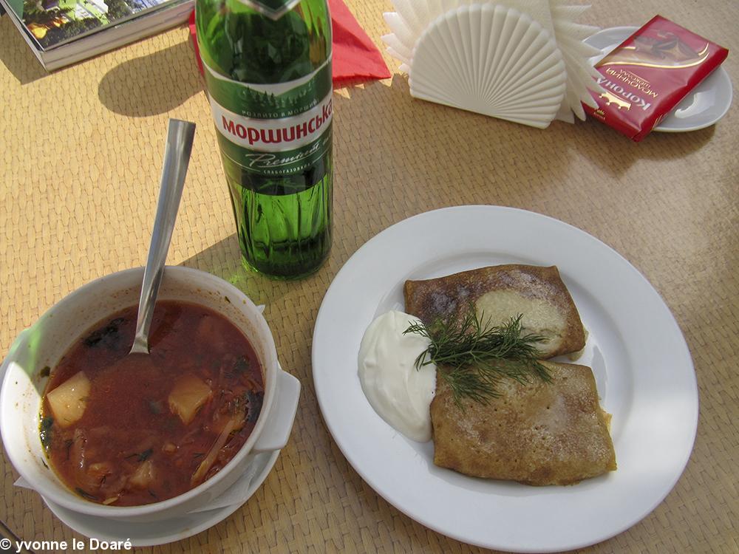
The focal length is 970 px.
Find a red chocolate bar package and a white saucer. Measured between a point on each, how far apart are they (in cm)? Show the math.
Red chocolate bar package: pixel (651, 76), depth: about 76.3 cm
White saucer: pixel (693, 103), depth: about 78.2 cm
Offset in the image plane: about 4.4 cm
Depth offset = 78.2 - 76.3 = 1.9 cm
Distance = sqrt(offset in the image plane^2 + depth offset^2) = sqrt(4.4^2 + 1.9^2) = 4.8 cm
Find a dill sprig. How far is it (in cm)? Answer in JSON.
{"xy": [480, 354], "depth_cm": 60.9}
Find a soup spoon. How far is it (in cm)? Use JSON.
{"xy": [162, 223], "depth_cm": 57.7}
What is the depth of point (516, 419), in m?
0.595
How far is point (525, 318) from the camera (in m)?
0.639
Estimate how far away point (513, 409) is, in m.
0.598
